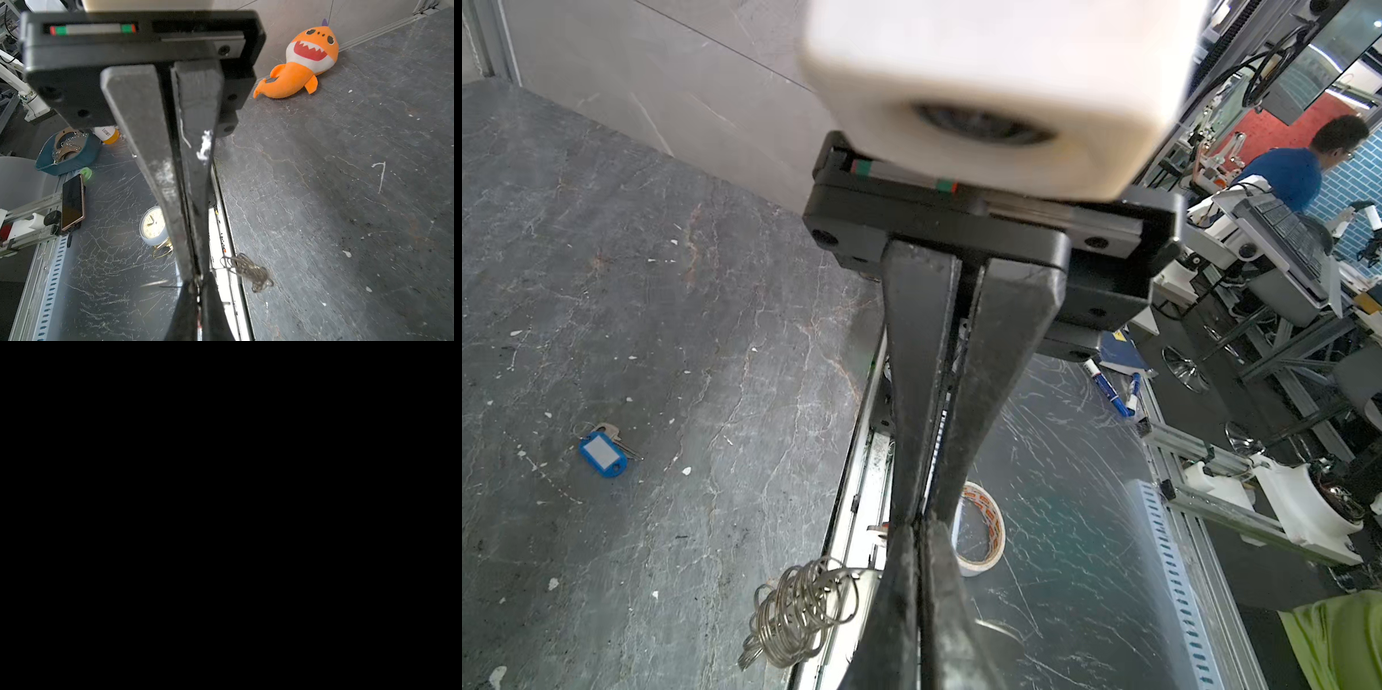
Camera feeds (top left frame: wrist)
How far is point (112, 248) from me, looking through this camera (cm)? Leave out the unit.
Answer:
45.3
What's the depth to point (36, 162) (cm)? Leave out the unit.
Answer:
60.0
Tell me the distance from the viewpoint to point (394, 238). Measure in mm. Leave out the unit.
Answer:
368
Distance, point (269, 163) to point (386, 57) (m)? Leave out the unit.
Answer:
0.414
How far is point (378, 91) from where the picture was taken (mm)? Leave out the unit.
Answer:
518
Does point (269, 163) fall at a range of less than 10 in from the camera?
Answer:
No
